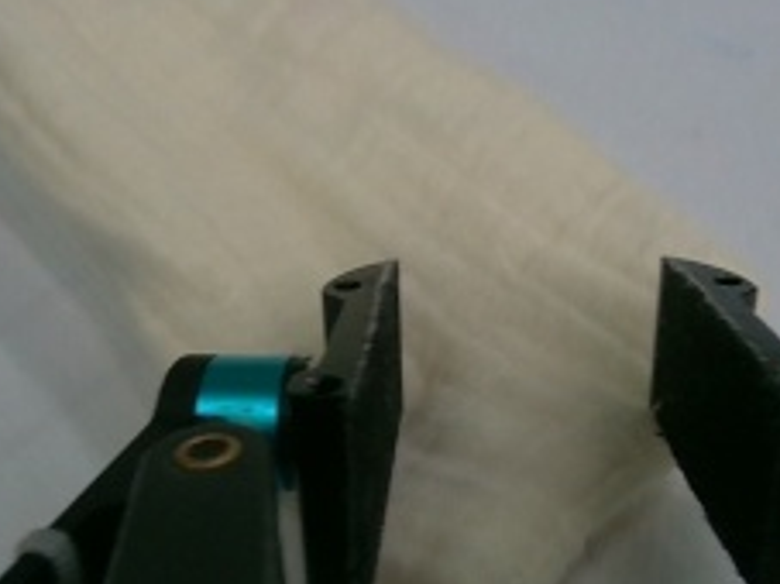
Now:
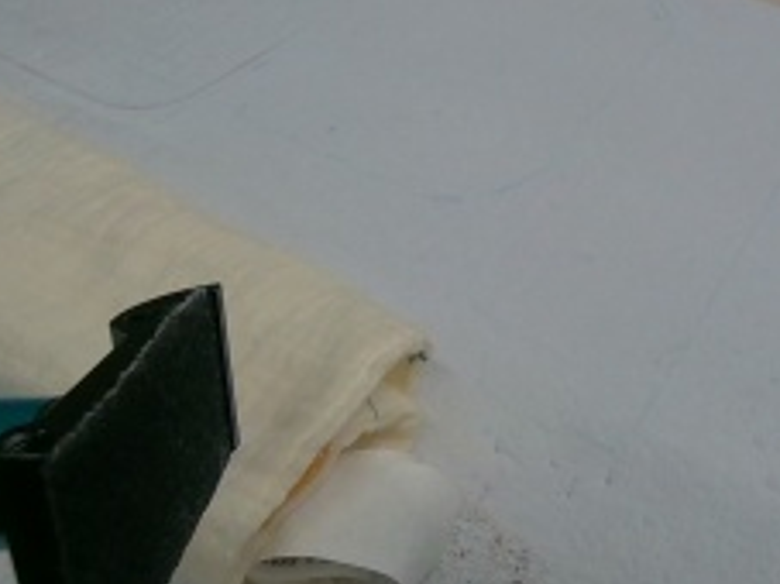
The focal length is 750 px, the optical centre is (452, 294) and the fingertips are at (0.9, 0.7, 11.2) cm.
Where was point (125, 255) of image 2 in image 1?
[297, 80]
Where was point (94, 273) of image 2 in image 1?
[250, 100]
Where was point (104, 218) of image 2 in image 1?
[262, 6]
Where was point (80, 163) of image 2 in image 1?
out of view
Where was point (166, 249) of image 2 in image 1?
[357, 75]
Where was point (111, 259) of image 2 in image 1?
[276, 82]
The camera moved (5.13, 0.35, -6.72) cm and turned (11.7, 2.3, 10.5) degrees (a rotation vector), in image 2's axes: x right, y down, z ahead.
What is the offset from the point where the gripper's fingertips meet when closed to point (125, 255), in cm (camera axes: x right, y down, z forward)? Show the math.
Same point in image 1: (297, 80)
Lens distortion: small
With the camera's turn undone = (297, 80) rotated by (-11.7, -2.3, -10.5) degrees = (249, 270)
Disparity in x = 249 - 125 = 124 px
Pixels from centre = 249 - 452 = -203 px
Depth = (focal length * move right - pixels from centre * move ahead) / disparity = (750 * 5.13 - (-203) * (-6.72)) / 124 = (3847.5 - 1364.16) / 124 = 2483.34 / 124 = 20.0 cm
Right of the camera = (x - centre x) * depth / focal length = (125 - 452) * 20.0 / 750 = -8.7 cm
Down from the camera = (y - centre y) * depth / focal length = (255 - 294) * 20.0 / 750 = -1.0 cm
From the fingertips = (right, down, depth) - fingertips = (-8.7, -1.0, 20.0) - (0.9, 0.7, 11.2) = (-9.6, -1.7, 8.8) cm
Between the fingers? no
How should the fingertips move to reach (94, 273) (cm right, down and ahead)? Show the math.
Same point in image 1: (250, 100)
Lens distortion: small
With the camera's turn undone = (250, 100) rotated by (-11.7, -2.3, -10.5) degrees = (205, 297)
Disparity in x = 205 - 94 = 111 px
Pixels from centre = 205 - 452 = -247 px
Depth = (focal length * move right - pixels from centre * move ahead) / disparity = (750 * 5.13 - (-247) * (-6.72)) / 111 = (3847.5 - 1659.84) / 111 = 2187.66 / 111 = 19.7 cm
Right of the camera = (x - centre x) * depth / focal length = (94 - 452) * 19.7 / 750 = -9.4 cm
Down from the camera = (y - centre y) * depth / focal length = (273 - 294) * 19.7 / 750 = -0.6 cm
From the fingertips = (right, down, depth) - fingertips = (-9.4, -0.6, 19.7) - (0.9, 0.7, 11.2) = (-10.3, -1.3, 8.5) cm
Between the fingers? no
